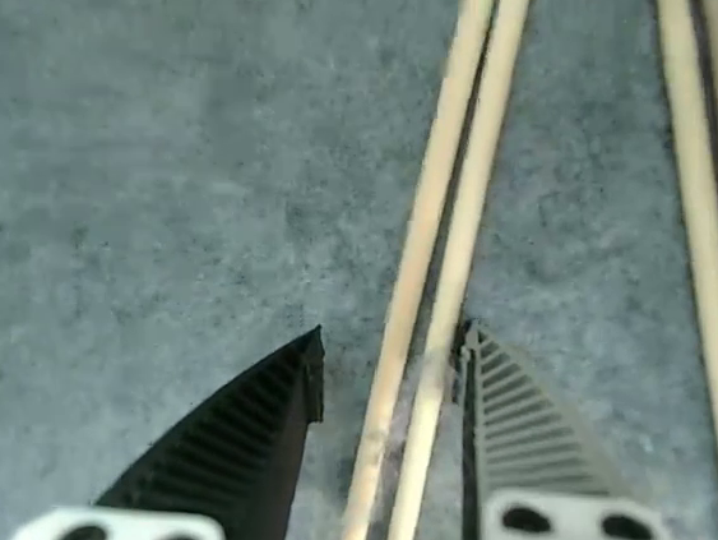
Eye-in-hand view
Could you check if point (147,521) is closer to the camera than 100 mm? yes
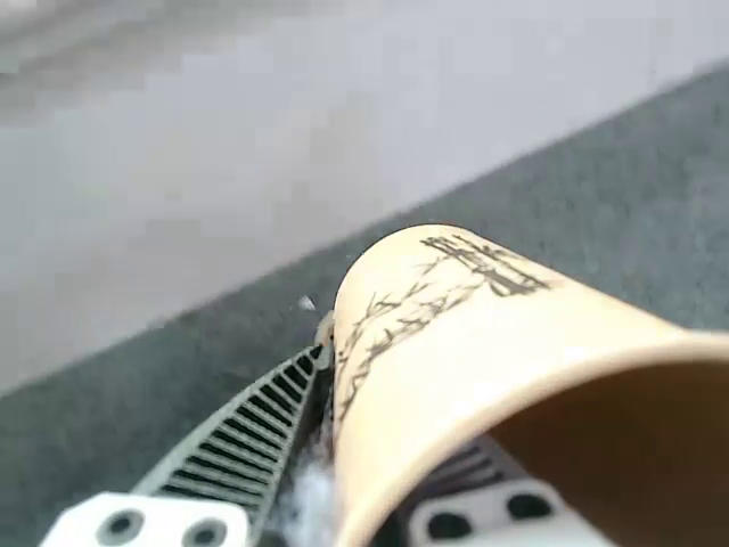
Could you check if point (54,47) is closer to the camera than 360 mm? yes
